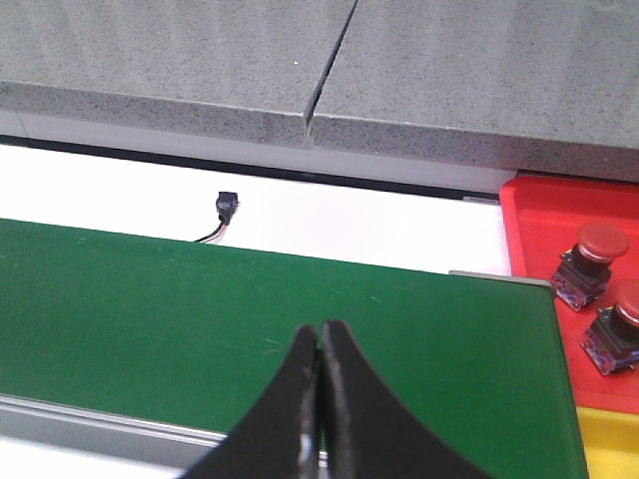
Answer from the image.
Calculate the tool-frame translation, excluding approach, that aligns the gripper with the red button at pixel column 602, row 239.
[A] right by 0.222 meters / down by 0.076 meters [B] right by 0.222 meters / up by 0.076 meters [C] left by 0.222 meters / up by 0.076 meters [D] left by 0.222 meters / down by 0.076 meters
A
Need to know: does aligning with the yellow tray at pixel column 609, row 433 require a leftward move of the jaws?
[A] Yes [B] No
B
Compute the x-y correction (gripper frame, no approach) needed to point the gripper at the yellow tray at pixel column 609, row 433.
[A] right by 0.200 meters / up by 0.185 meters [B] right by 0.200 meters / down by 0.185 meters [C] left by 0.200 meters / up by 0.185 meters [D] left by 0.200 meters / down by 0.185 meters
B
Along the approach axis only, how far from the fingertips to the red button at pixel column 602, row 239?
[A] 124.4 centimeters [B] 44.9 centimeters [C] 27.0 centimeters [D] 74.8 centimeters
C
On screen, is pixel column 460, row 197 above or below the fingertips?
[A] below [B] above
B
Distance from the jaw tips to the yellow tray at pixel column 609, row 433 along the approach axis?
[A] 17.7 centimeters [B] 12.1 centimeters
A
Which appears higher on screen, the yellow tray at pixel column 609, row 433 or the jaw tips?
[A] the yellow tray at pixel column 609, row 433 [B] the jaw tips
B
